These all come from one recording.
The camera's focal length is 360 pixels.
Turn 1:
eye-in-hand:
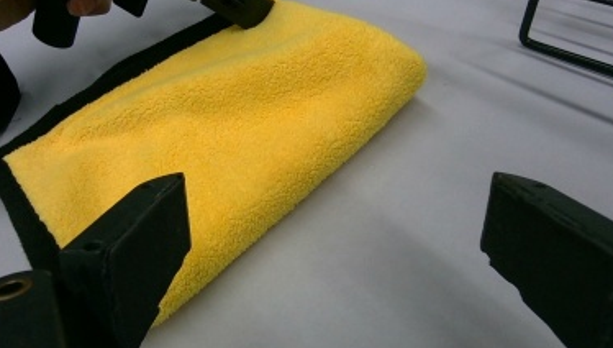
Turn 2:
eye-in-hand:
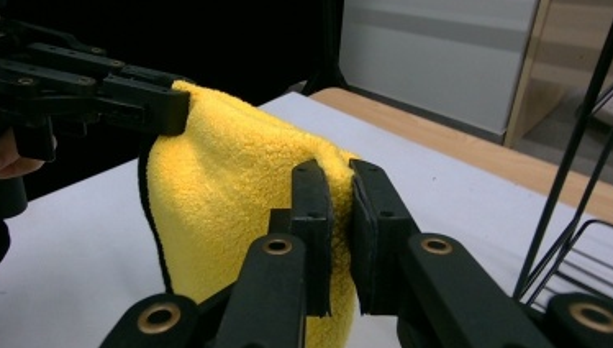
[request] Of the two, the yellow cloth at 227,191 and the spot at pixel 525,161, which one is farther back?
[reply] The spot at pixel 525,161
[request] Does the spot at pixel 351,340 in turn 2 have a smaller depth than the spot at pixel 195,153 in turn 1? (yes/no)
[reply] No
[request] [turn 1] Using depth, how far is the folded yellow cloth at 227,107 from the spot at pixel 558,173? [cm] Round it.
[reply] Around 15 centimeters
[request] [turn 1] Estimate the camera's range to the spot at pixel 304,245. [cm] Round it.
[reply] Around 16 centimeters
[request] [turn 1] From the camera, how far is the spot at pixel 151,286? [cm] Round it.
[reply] Around 7 centimeters
